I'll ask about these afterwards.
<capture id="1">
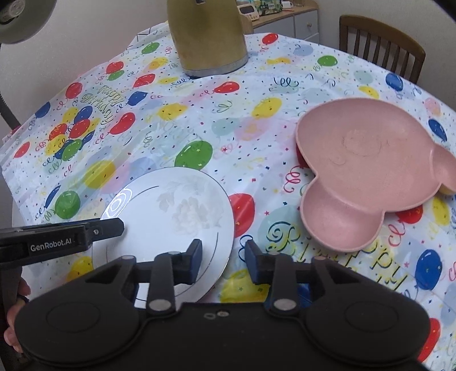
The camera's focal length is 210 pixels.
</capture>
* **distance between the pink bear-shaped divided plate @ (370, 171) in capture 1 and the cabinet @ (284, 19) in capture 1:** 69.9 centimeters
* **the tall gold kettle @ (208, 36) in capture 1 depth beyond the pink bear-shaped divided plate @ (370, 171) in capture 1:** 10.2 centimeters
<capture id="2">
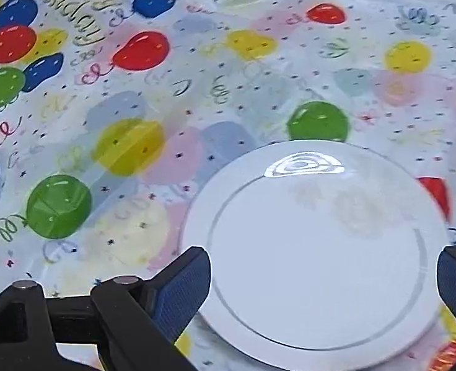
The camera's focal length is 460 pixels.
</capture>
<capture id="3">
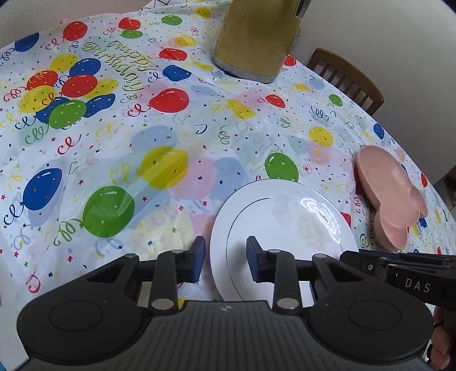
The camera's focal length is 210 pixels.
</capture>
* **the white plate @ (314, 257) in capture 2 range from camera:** 25.9 centimeters
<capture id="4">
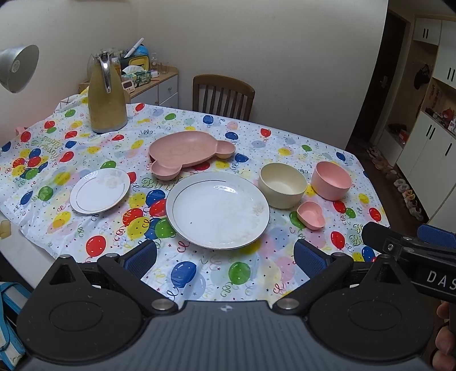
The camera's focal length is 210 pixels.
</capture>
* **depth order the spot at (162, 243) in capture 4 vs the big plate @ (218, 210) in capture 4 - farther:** the big plate @ (218, 210) in capture 4
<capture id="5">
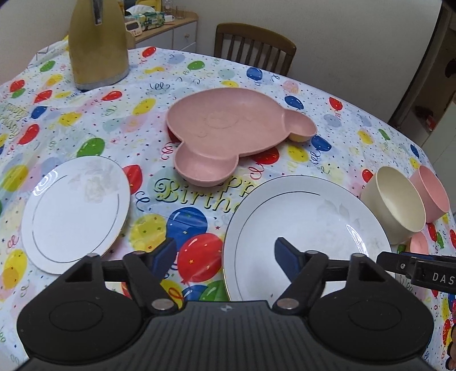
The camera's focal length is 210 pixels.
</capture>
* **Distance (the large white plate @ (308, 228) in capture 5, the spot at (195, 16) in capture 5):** 117.9 centimeters
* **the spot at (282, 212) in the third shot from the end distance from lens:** 20.2 centimeters
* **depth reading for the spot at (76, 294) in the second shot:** 25.3 centimeters
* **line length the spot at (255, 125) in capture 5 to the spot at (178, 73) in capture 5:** 23.9 centimeters
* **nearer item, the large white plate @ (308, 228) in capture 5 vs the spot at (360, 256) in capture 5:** the spot at (360, 256) in capture 5
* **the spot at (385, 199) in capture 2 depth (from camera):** 27.6 centimeters
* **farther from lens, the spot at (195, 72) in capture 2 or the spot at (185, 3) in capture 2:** the spot at (185, 3) in capture 2
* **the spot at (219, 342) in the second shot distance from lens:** 23.6 centimeters
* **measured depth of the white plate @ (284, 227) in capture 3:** 19.4 centimeters
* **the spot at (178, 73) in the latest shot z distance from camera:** 42.2 centimeters
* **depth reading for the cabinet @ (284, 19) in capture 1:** 54.4 centimeters
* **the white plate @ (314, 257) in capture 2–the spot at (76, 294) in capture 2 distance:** 13.9 centimeters
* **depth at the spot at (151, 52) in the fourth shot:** 118.9 centimeters
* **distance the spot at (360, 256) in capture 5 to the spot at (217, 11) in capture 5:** 123.2 centimeters
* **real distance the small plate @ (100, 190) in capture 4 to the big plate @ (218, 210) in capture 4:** 27.6 centimeters
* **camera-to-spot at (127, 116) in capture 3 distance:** 20.3 centimeters
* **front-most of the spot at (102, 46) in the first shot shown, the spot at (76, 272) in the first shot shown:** the spot at (76, 272) in the first shot shown
